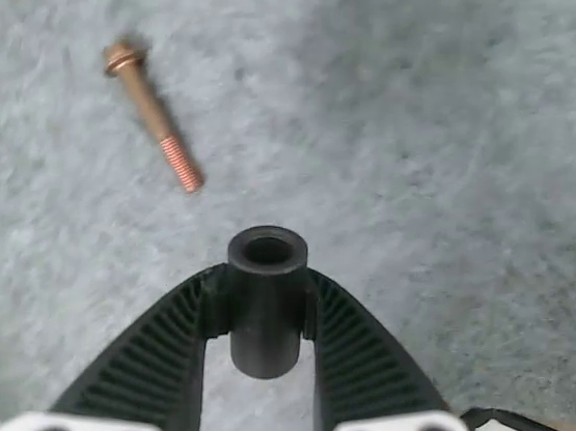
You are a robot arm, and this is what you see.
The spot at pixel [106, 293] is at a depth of 23 centimeters.
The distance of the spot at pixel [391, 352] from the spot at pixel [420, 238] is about 11 centimeters.
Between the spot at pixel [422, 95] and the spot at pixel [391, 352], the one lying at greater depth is the spot at pixel [422, 95].
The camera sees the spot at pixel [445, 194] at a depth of 20 centimeters.
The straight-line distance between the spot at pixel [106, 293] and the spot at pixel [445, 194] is 17 centimeters.
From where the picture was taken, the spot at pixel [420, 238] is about 20 centimeters away.
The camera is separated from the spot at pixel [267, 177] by 21 centimeters.
